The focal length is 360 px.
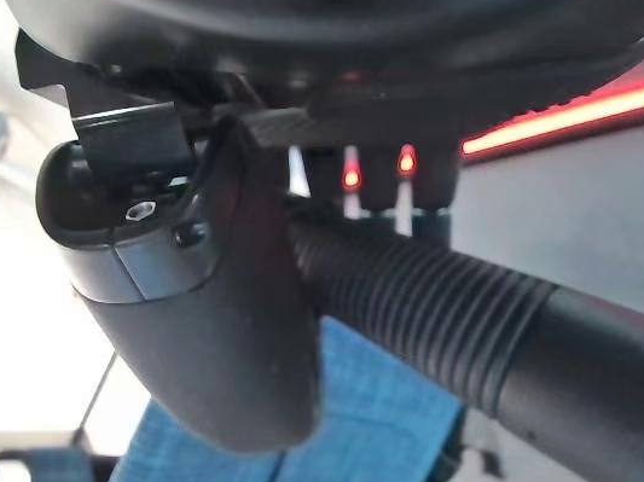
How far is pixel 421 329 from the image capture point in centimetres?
7.0

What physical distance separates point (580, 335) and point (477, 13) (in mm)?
51

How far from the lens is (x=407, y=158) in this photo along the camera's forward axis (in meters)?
0.111

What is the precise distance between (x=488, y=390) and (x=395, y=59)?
0.182 feet

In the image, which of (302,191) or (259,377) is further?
(302,191)

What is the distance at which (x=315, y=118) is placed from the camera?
6.4cm

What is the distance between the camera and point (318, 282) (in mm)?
84

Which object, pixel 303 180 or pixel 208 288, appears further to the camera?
pixel 303 180

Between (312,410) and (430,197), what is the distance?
72mm

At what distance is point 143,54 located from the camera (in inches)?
1.83

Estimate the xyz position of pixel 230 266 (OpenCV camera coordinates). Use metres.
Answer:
(-0.015, 0.004, 0.057)

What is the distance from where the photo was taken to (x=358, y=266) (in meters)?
0.079

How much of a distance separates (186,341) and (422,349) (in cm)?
4.4

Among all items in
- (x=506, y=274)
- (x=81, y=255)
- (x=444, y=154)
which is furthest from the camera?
(x=444, y=154)

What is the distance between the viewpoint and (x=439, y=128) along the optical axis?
0.062 m

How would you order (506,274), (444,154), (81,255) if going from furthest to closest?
1. (444,154)
2. (506,274)
3. (81,255)

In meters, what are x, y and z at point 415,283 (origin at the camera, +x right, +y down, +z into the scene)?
(0.018, 0.008, 0.071)

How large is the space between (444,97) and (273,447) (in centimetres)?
7.5

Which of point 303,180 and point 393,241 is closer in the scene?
point 393,241

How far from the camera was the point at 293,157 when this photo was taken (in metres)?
0.117

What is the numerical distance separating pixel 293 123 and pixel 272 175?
0.010 metres

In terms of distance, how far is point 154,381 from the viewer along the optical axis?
2.53 inches

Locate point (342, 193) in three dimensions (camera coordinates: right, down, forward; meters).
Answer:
(0.006, -0.015, 0.117)
